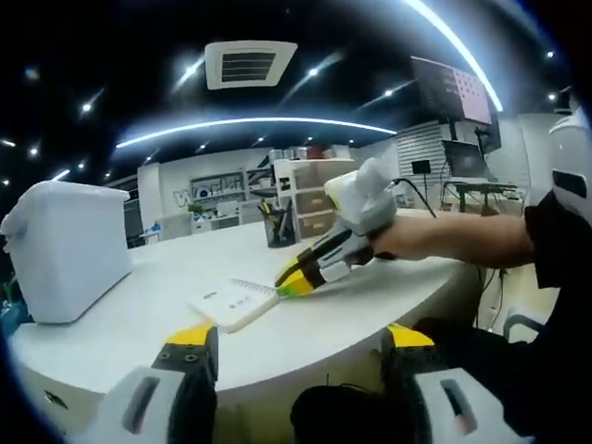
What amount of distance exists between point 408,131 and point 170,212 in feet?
22.107

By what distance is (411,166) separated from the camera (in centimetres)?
447.2

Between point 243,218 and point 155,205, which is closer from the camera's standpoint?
point 243,218

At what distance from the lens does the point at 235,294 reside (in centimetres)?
24.8

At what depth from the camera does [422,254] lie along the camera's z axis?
22.5 cm

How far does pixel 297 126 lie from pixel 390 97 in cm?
232.9

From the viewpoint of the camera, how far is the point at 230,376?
118 mm

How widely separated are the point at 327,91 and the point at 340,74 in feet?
1.777

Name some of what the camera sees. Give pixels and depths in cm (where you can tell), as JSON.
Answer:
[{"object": "black mesh pen cup", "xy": [278, 227]}, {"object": "white curved worktop", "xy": [372, 307], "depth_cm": 19.7}, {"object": "large white lidded plastic bin", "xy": [66, 247]}, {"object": "small white spiral-bound notepad", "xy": [233, 304], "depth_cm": 22.2}]

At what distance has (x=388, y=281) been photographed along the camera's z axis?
0.248m

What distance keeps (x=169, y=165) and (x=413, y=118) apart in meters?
6.579

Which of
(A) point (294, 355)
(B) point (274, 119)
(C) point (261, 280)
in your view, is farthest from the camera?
(B) point (274, 119)

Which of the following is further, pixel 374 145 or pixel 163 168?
pixel 374 145

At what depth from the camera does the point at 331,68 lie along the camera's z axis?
229.5 cm

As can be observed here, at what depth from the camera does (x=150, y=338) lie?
16.0cm

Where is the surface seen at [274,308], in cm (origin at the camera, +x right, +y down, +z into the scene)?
(-2.7, 10.7, 23.0)

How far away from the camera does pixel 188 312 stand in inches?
8.89

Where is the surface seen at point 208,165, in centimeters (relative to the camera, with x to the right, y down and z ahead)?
(-245.3, -162.5, 504.5)
